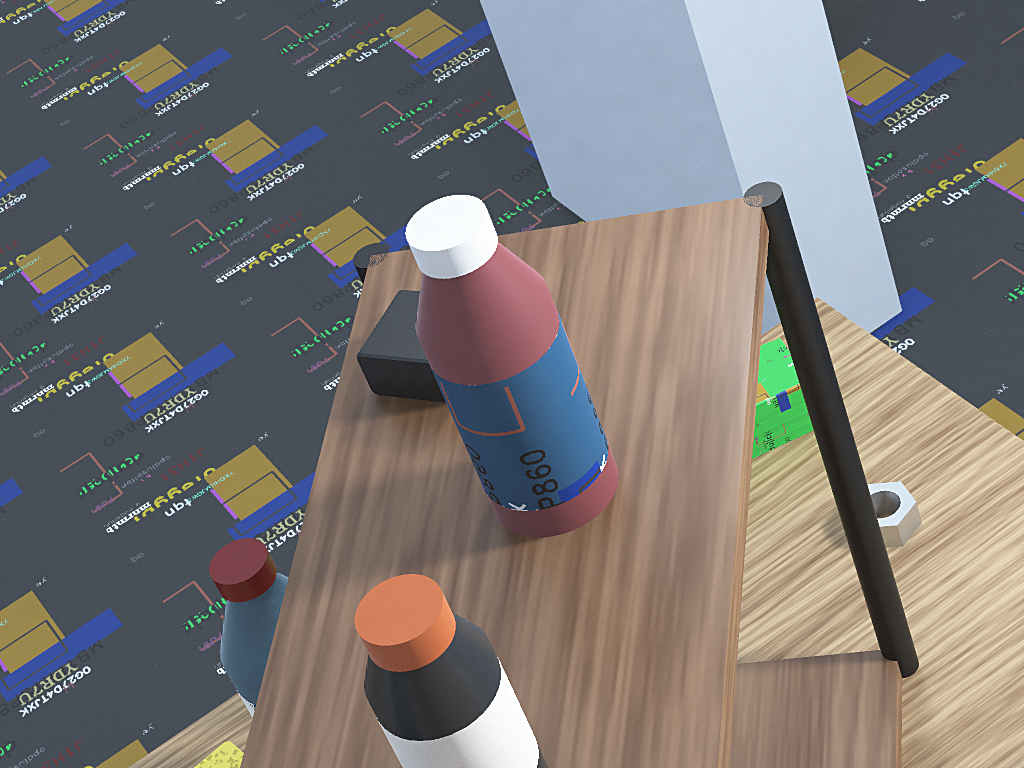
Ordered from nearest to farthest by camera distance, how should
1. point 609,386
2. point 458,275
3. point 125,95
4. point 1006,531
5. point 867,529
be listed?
point 458,275, point 609,386, point 867,529, point 1006,531, point 125,95

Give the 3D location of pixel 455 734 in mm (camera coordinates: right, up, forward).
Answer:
(-18, -113, 778)

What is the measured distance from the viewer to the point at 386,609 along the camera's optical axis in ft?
2.530

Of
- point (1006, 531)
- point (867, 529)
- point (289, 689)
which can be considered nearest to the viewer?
point (289, 689)

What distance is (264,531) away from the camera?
2721 millimetres

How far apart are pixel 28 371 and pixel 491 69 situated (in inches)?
29.31

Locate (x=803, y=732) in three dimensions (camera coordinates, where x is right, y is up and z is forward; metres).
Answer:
(0.145, -0.173, 1.197)

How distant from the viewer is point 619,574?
88.9 centimetres

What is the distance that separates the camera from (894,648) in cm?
120.6

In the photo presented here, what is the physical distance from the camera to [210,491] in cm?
280.0

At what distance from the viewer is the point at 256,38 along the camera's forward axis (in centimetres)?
351.4

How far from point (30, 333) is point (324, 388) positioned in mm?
489

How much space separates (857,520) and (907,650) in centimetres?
10.0

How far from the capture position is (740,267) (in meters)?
0.996

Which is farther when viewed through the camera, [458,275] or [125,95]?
[125,95]

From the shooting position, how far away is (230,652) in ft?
3.869

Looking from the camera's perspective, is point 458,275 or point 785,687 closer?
point 458,275

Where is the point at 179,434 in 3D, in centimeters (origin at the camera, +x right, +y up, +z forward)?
(-40.0, -6.1, 289.5)

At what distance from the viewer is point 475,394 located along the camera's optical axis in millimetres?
867

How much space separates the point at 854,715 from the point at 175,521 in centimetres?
168.0

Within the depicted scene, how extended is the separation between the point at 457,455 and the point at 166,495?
189.7cm

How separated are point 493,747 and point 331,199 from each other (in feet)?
7.898
